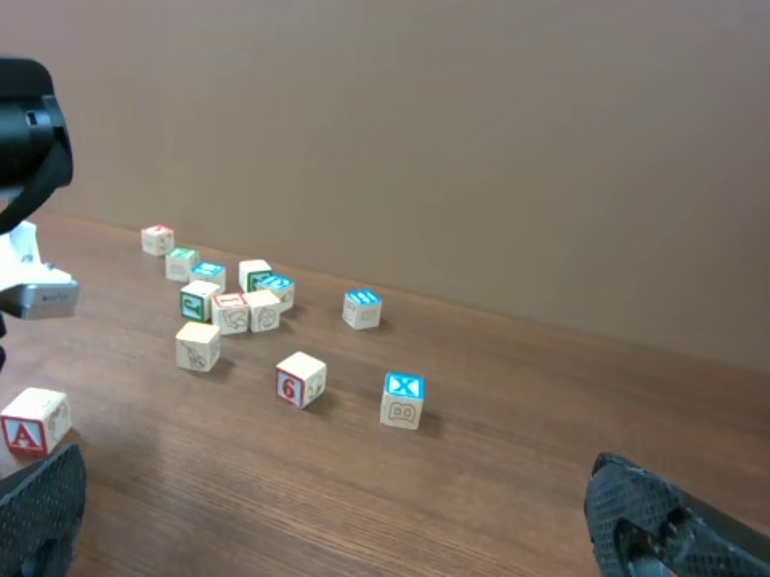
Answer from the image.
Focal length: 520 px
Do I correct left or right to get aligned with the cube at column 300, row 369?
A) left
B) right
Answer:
A)
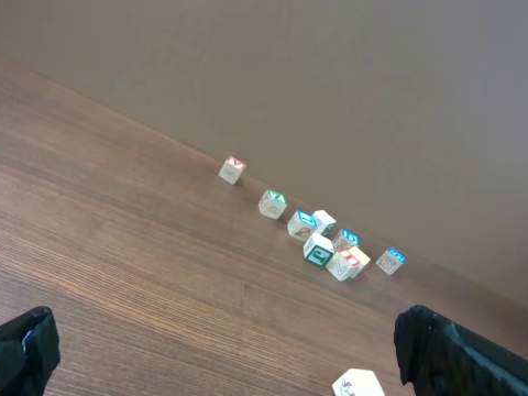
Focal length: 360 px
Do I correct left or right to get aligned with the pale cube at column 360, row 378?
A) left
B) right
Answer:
B)
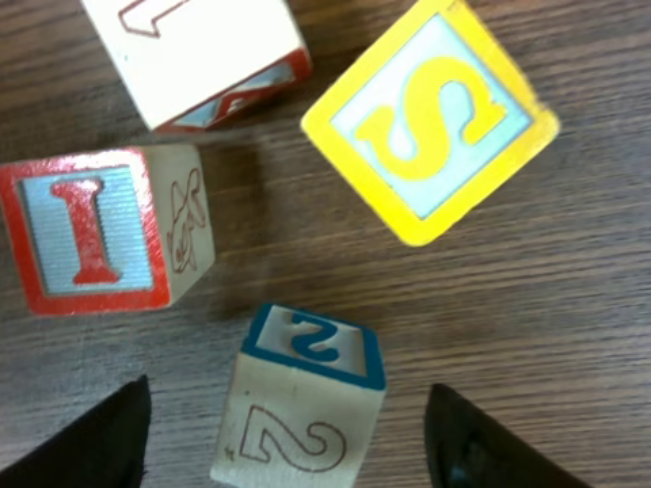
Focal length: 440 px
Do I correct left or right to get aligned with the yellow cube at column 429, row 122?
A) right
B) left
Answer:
A)
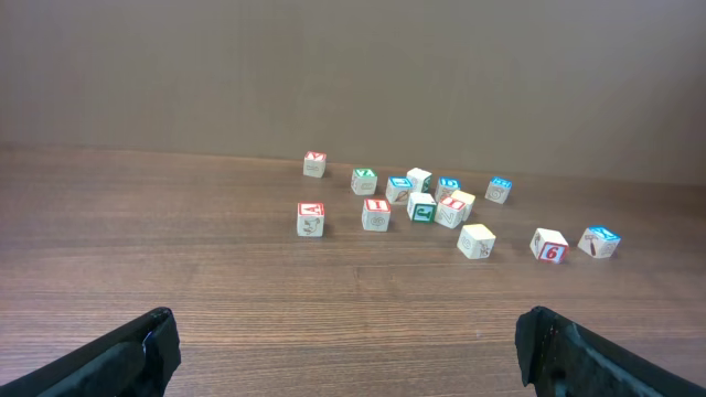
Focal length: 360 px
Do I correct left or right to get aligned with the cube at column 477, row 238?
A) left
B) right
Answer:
B)
